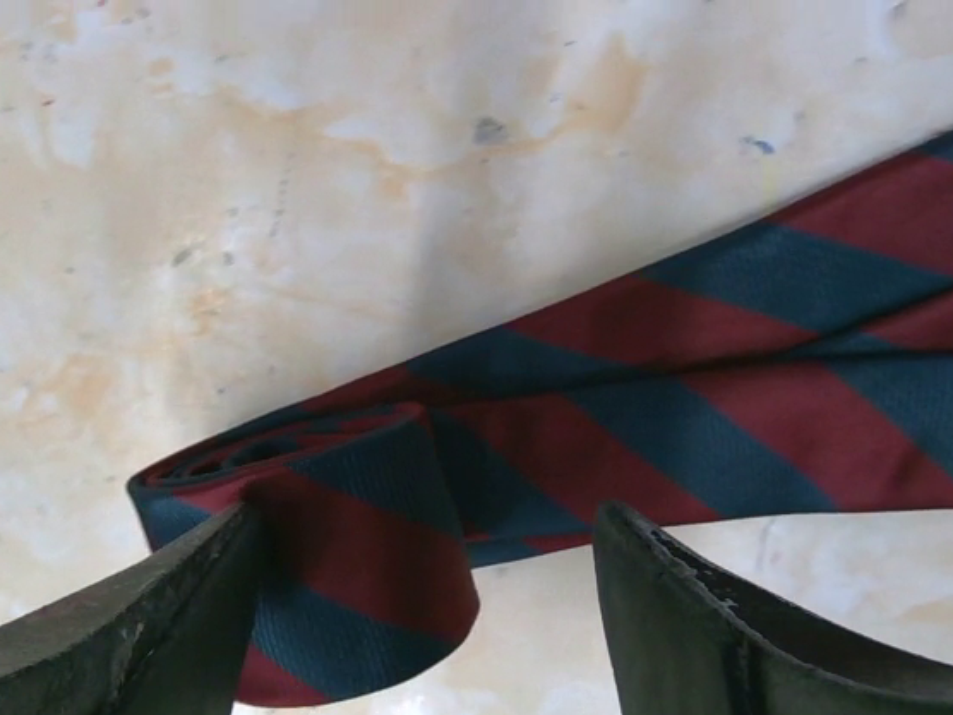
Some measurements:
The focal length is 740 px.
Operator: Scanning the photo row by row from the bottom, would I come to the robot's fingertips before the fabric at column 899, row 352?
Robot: Yes
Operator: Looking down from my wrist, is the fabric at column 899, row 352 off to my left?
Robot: No
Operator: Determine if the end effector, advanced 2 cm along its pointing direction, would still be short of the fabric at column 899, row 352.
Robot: Yes
